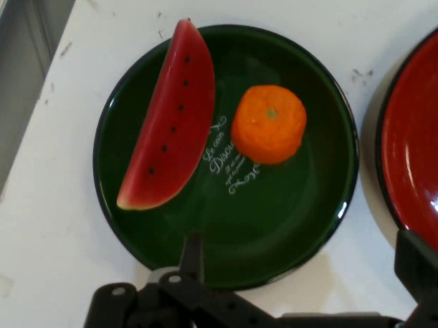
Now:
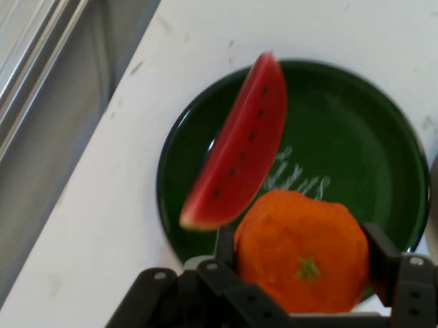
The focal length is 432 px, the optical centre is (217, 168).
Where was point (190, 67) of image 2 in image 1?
[118, 44]
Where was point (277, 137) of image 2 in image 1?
[209, 107]
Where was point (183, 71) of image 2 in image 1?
[111, 49]
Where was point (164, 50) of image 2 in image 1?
[90, 28]
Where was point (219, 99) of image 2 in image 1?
[148, 73]
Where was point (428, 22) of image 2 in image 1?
out of view
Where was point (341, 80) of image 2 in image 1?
[267, 43]
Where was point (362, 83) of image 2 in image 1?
[287, 44]
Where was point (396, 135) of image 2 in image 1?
[325, 93]
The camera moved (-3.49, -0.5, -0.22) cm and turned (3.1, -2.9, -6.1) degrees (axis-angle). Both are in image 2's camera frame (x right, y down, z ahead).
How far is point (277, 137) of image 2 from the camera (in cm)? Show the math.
In image 1: (209, 107)
Lens distortion: small
Corrected for the turn = (209, 107) rotated by (-3.1, 2.9, 6.1) degrees = (236, 131)
Parallax in x = 236 - 277 = -41 px
Pixels from centre = 236 - 217 = 19 px
Depth = (focal length * move right - pixels from centre * move ahead) / parallax = (432 * (-3.49) - 19 * (-0.22)) / (-41) = (-1507.68 - (-4.18)) / (-41) = -1503.5 / (-41) = 36.7 cm
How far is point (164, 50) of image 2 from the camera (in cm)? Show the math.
In image 1: (90, 28)
Lens distortion: small
Corrected for the turn = (90, 28) rotated by (-3.1, 2.9, 6.1) degrees = (129, 44)
Parallax in x = 129 - 164 = -35 px
Pixels from centre = 129 - 217 = -88 px
Depth = (focal length * move right - pixels from centre * move ahead) / parallax = (432 * (-3.49) - (-88) * (-0.22)) / (-35) = (-1507.68 - 19.36) / (-35) = -1527.04 / (-35) = 43.6 cm
